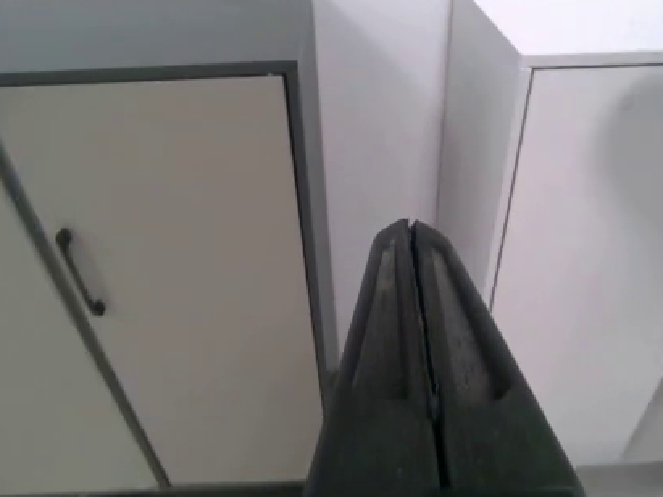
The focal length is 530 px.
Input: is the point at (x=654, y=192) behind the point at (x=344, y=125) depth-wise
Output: no
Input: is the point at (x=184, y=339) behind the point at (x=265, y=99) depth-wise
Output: yes
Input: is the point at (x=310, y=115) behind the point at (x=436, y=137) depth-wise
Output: no
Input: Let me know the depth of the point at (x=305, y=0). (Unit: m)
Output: Close to 0.562m.
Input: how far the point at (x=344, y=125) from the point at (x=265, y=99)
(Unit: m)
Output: ~0.316m
